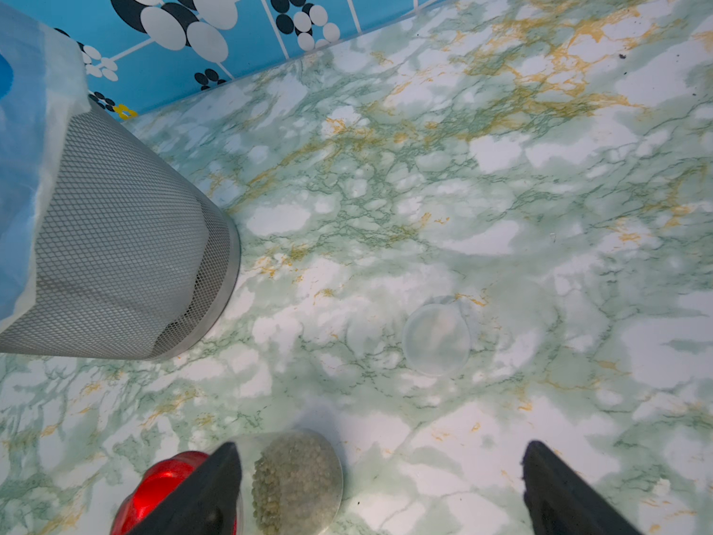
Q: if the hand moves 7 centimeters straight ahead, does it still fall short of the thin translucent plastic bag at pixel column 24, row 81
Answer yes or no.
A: Yes.
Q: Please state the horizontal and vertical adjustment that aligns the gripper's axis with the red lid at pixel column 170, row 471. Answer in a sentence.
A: Aligning the claw with the red lid at pixel column 170, row 471 in the gripper's frame takes 0.097 meters to the left and 0.055 meters down.
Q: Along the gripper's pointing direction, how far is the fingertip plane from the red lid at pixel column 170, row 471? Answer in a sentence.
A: Measured along the approach axis, the fingertips are short of the red lid at pixel column 170, row 471 by 0.033 meters.
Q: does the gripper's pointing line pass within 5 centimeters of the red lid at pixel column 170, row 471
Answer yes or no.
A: No.
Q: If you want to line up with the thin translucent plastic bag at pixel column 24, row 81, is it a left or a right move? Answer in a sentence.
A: With respect to the fingers, the thin translucent plastic bag at pixel column 24, row 81 is located on the left.
